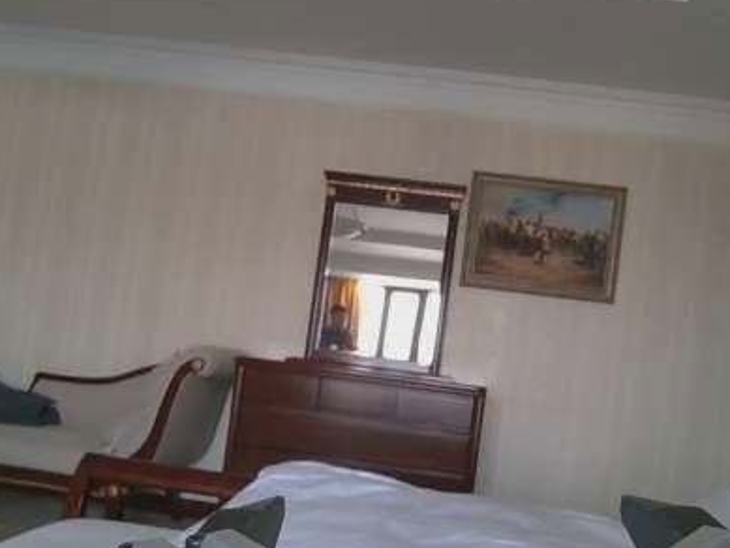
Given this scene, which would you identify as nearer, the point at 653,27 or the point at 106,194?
the point at 653,27

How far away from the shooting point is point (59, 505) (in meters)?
3.457

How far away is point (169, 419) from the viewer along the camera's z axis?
3052 millimetres

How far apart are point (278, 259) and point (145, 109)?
41.46 inches

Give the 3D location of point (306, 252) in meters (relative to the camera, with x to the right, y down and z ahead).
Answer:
(-0.287, -0.103, 3.766)

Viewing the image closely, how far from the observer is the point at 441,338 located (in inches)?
141.83

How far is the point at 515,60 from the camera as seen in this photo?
3.535m

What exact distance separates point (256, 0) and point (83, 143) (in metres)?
1.265

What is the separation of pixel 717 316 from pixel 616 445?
80.3 centimetres

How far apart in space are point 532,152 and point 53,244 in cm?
247.9

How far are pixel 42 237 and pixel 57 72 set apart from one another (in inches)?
34.19

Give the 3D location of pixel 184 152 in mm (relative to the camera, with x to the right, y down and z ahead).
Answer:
(-913, -610, 3909)

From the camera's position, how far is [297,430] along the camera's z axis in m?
3.218

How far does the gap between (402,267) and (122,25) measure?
5.975 ft

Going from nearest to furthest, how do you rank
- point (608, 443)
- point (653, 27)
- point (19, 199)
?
point (653, 27)
point (608, 443)
point (19, 199)

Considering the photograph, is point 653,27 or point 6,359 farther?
point 6,359

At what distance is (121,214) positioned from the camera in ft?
12.798

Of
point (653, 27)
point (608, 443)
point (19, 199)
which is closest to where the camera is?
point (653, 27)

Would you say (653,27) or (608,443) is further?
(608,443)

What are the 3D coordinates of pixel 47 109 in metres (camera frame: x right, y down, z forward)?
(-1.637, -0.842, 4.023)

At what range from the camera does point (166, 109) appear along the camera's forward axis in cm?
395.2

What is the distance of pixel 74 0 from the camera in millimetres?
3658

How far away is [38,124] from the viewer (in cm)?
401.7
